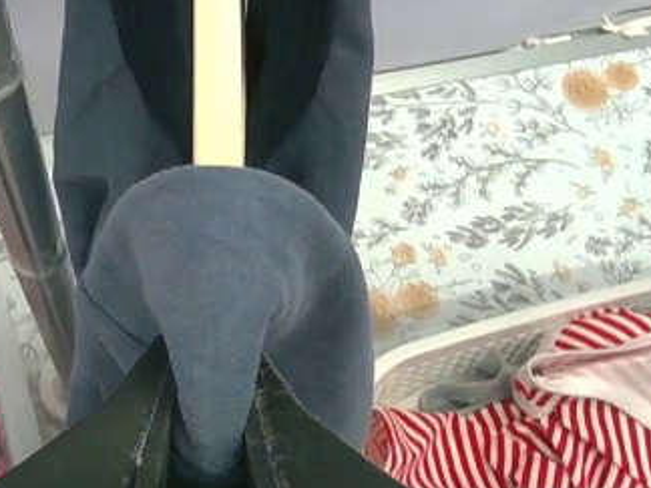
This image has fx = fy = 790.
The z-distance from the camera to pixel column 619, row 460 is 51.2 centimetres.
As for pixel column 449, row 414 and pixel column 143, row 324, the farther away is pixel column 449, row 414.
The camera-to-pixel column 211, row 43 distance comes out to 12.3 centimetres.
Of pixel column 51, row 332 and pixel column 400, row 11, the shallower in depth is pixel column 51, row 332.
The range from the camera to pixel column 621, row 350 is 51.6 centimetres.
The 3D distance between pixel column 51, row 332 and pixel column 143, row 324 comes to 26.4 centimetres.
